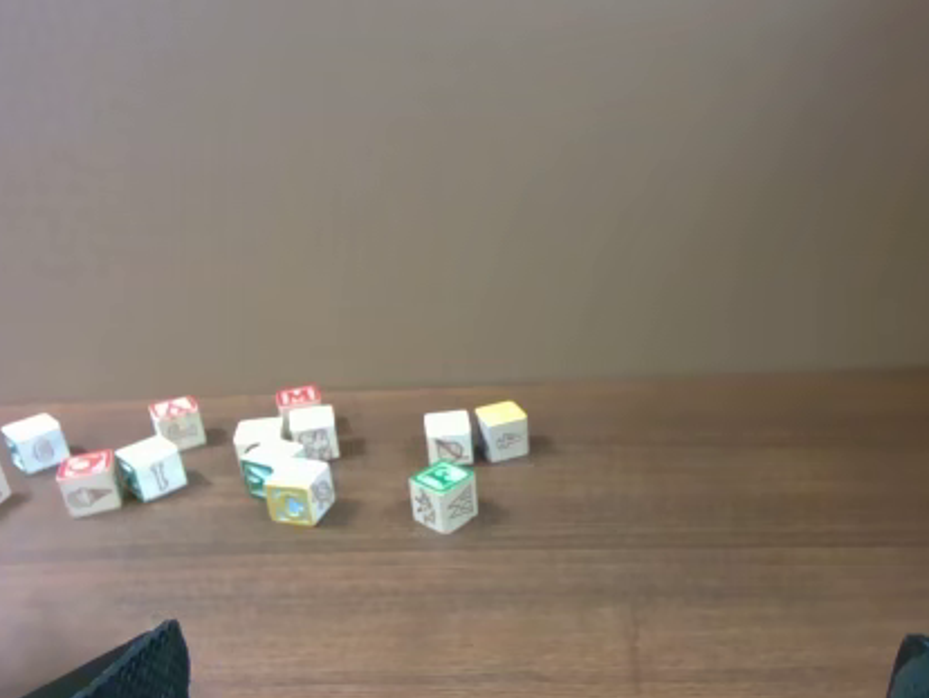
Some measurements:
[request] Toward which side of the frame must the pale cube @ (x=299, y=483) be moved to get to the P-faced cube @ (x=34, y=436)? Say left or right. Return JSON.
[reply] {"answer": "left"}
[request] Is the pale cube @ (x=299, y=483) more than 3 inches wide from edge to edge? Return JSON.
[reply] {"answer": false}
